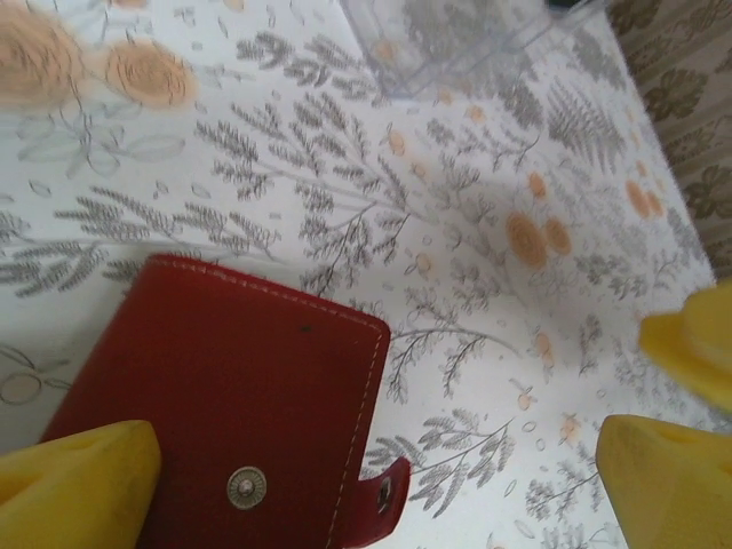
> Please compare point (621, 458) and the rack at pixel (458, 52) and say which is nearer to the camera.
Looks like point (621, 458).
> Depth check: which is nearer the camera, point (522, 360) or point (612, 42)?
That's point (522, 360).
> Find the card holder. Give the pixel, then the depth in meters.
(229, 389), 0.112 m
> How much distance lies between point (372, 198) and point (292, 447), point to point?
They're about 0.130 m apart.
